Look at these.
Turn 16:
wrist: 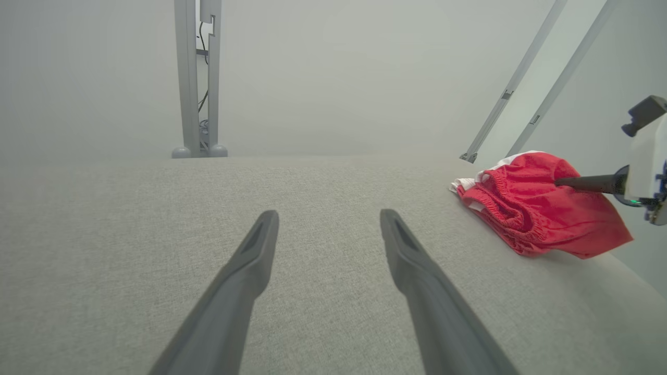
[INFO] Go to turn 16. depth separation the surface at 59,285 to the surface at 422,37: 50 centimeters
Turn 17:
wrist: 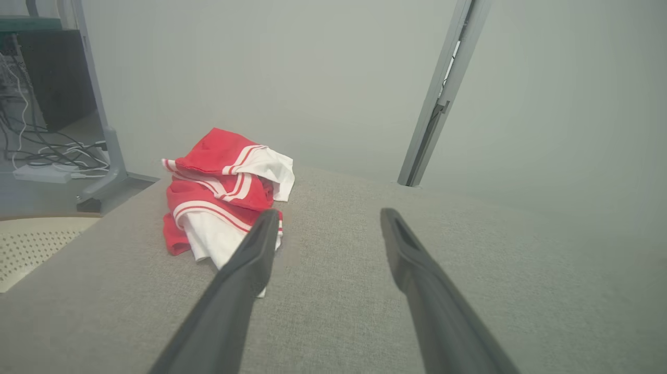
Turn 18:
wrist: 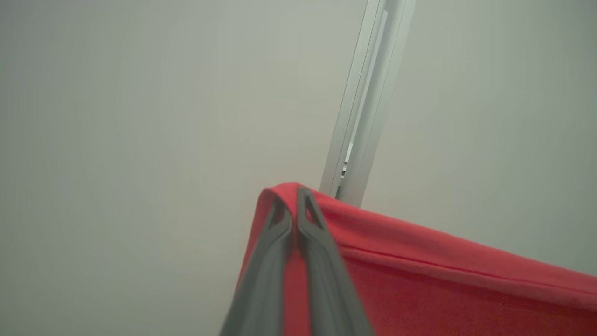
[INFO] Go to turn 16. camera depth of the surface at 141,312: 15 centimeters
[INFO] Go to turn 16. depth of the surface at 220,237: 21 centimeters
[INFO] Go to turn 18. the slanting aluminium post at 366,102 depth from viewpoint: 35 centimeters
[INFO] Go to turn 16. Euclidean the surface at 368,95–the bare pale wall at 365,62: 9 centimeters
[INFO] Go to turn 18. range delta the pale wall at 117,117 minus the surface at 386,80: -9 centimeters
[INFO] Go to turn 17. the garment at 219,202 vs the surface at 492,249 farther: the surface at 492,249
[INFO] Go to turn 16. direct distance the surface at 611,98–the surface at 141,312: 118 centimeters
